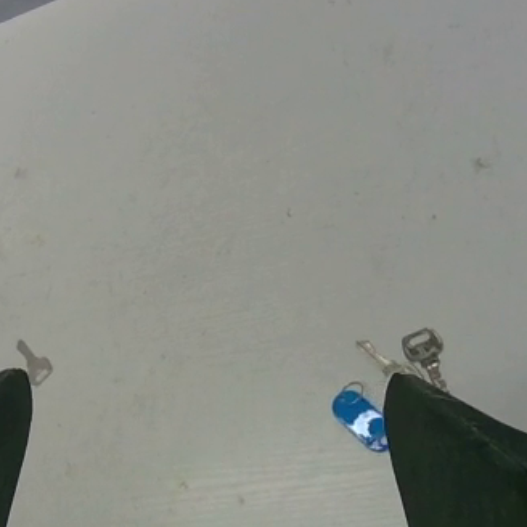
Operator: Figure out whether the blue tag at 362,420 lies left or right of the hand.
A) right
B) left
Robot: A
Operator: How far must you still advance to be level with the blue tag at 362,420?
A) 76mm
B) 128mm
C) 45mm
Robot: B
